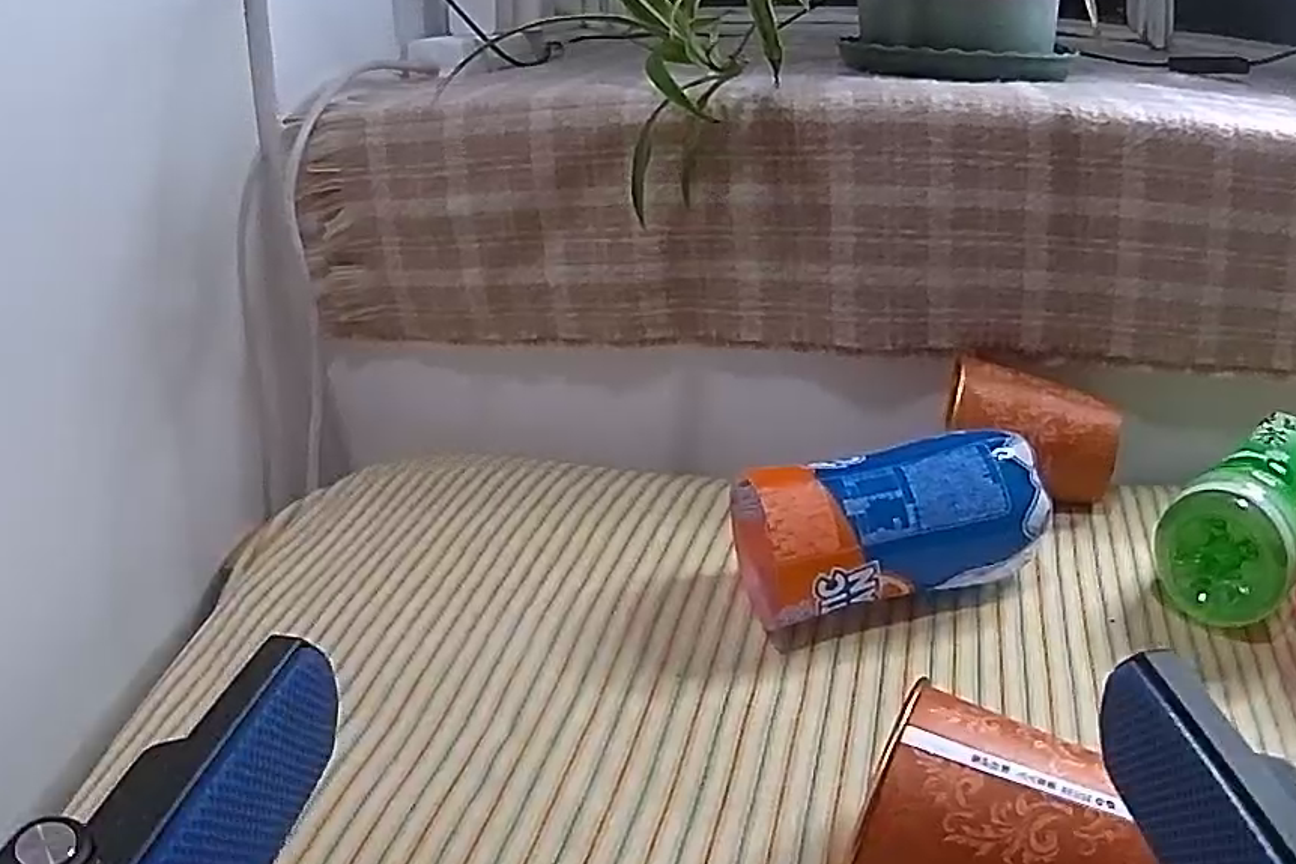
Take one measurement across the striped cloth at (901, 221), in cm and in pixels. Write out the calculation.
Physical span ~ 13.3 cm
Opposite edges: (896, 352), (907, 80)
Apparent span = sqrt((907 - 896)**2 + (352 - 80)**2) = 272 px
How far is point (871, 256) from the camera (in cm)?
43.9
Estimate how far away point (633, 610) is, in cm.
37.4
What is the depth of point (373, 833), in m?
0.265
